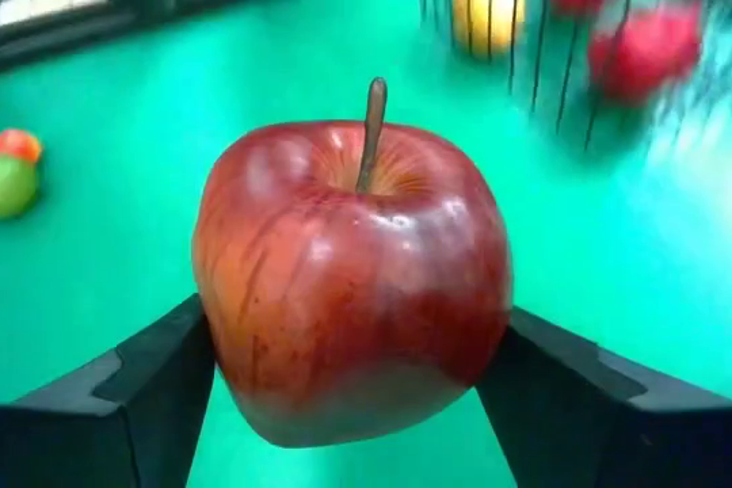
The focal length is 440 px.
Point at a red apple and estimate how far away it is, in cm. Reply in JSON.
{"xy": [351, 271], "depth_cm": 7.0}
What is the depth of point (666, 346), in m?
0.236
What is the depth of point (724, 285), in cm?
25.1
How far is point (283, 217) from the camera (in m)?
0.075
